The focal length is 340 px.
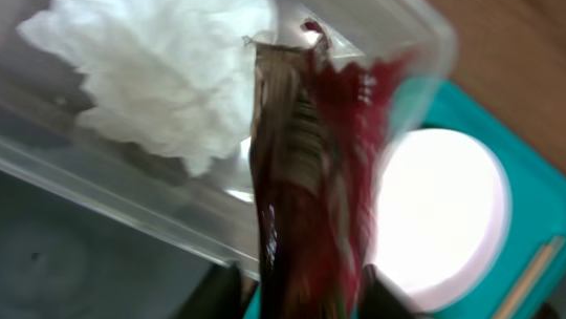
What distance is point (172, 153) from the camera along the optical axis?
10.28 inches

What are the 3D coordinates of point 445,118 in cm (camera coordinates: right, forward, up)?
(15.6, 31.8, 4.0)

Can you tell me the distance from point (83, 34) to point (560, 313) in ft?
1.795

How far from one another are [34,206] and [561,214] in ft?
1.713

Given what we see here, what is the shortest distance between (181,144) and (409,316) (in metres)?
0.222

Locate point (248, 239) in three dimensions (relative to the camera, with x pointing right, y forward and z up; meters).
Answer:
(-0.030, 0.307, -0.072)

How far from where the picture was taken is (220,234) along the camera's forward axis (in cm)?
30.0

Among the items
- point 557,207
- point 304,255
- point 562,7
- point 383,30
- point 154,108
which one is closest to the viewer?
point 304,255

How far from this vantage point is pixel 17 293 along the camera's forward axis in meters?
0.278

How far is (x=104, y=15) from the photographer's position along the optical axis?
0.731 ft

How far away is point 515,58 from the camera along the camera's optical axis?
12.62 inches

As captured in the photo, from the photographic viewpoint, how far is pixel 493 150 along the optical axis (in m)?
0.336

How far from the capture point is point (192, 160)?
265 mm

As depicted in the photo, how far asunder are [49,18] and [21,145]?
94mm

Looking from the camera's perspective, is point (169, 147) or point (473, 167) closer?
point (169, 147)

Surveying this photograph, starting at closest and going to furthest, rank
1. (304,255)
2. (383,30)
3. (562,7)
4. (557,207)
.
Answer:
1. (304,255)
2. (383,30)
3. (562,7)
4. (557,207)

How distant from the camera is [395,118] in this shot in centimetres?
30.2

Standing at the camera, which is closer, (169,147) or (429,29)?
(169,147)

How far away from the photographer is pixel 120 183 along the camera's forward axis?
27.3cm

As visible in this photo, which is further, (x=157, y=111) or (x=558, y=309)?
(x=558, y=309)

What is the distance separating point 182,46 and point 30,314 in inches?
9.75

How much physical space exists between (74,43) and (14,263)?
0.178 metres

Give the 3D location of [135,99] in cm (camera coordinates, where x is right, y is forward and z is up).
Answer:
(-10.3, 24.4, 4.2)
